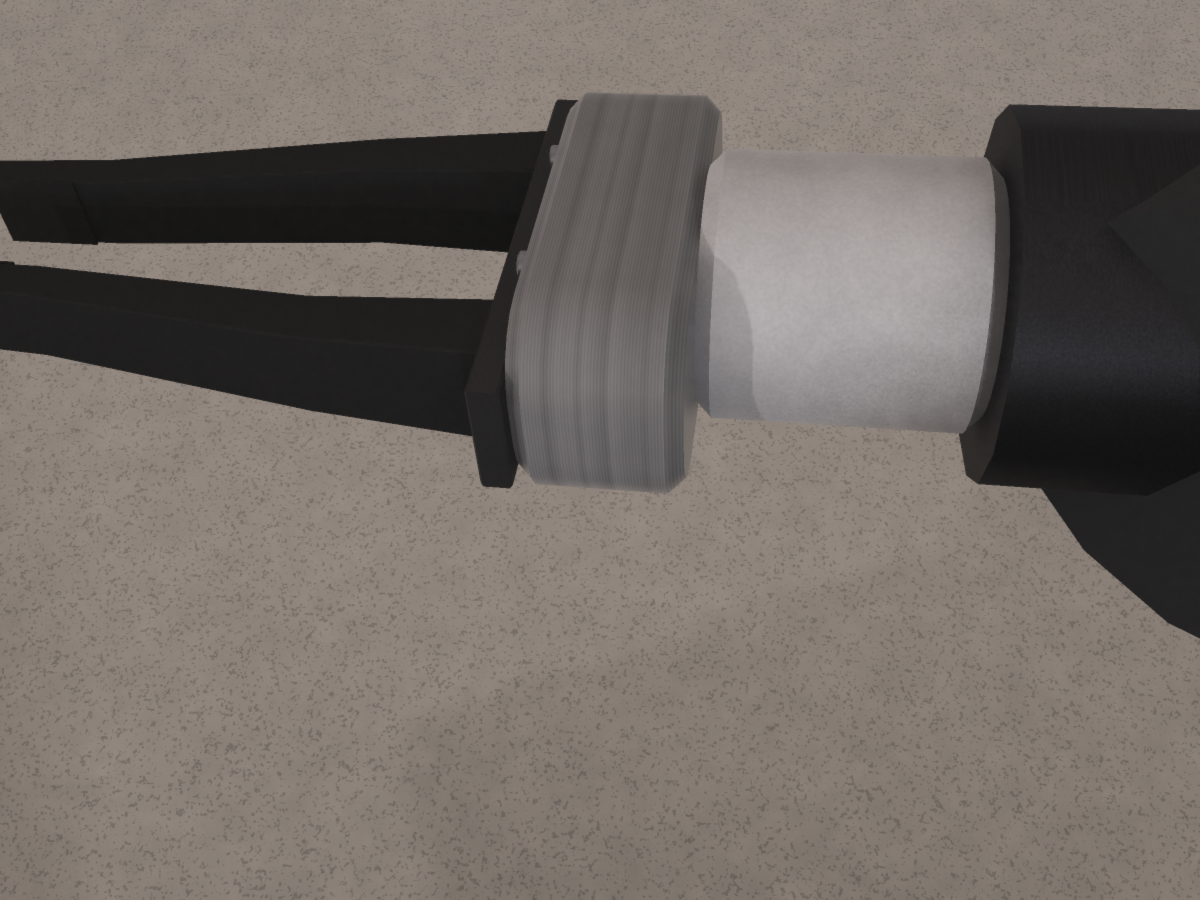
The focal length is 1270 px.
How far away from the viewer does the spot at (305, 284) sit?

1.85 metres.

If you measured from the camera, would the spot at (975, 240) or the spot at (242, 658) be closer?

The spot at (975, 240).

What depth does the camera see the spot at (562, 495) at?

1.64 metres.

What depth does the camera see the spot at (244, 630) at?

1.54 metres.

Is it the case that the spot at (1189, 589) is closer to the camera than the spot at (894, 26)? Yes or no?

Yes.

